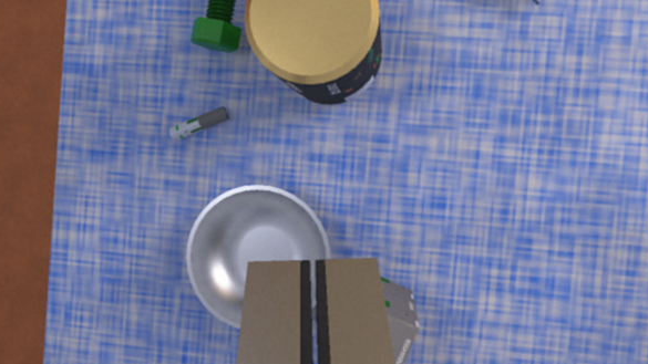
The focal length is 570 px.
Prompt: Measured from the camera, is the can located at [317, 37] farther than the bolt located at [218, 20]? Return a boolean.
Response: false

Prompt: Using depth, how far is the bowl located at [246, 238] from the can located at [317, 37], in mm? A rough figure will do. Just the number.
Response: 175

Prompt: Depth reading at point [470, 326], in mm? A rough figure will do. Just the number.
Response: 407

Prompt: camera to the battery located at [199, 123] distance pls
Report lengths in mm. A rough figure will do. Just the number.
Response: 415

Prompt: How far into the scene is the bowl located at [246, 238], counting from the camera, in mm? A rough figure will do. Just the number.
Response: 420

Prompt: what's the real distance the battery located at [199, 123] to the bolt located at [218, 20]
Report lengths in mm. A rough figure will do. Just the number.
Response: 75

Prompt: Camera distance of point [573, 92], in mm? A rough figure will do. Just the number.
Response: 395

